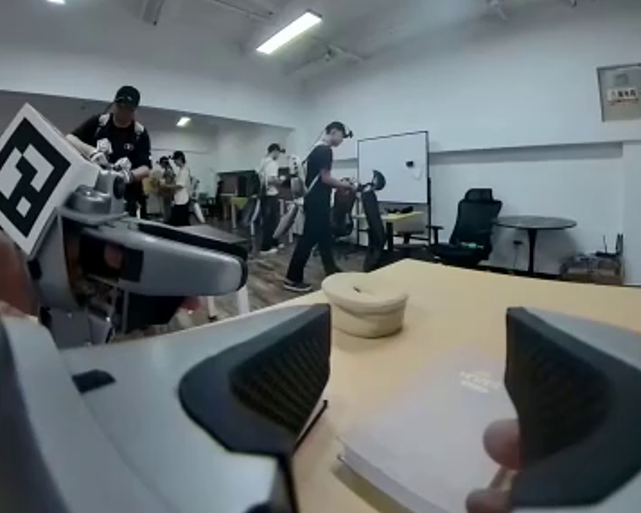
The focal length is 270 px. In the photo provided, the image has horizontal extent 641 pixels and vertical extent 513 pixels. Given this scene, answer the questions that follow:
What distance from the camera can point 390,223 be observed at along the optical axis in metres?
2.71

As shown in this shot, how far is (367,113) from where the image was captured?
3.50 metres

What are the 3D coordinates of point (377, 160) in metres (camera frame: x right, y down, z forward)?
(0.708, -1.234, 3.316)

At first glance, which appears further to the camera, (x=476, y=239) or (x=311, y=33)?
(x=311, y=33)

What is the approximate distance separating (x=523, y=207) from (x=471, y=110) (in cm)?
122.8

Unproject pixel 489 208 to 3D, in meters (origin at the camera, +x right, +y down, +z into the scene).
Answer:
(1.651, -0.411, 2.304)

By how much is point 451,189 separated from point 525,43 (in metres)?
1.86

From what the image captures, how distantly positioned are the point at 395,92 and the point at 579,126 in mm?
2339

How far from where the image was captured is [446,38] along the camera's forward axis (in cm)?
225.4

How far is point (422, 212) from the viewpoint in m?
2.92

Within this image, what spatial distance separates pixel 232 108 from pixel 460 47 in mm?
3557

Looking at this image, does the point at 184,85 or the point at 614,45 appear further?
the point at 184,85

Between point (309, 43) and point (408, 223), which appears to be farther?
point (309, 43)

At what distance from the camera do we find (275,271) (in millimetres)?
3500

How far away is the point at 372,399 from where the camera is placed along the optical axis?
16.15 inches

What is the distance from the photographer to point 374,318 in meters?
0.56

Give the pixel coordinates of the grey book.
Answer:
(431,434)

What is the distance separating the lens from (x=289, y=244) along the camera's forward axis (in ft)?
15.51
